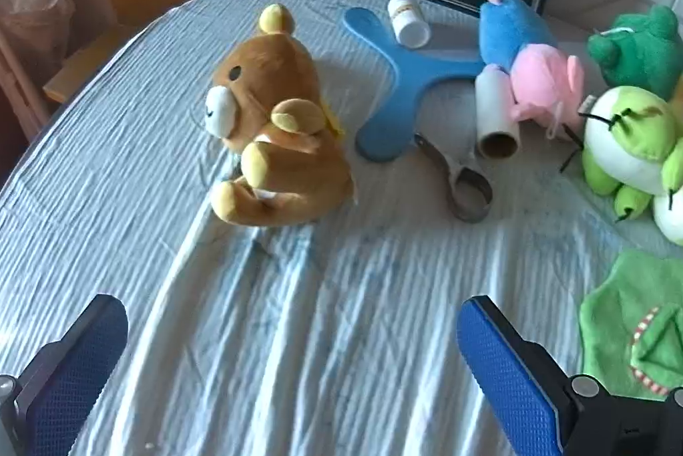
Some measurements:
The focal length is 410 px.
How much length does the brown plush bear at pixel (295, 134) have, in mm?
165 millimeters
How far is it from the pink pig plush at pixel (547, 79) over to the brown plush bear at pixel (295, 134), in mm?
264 millimeters
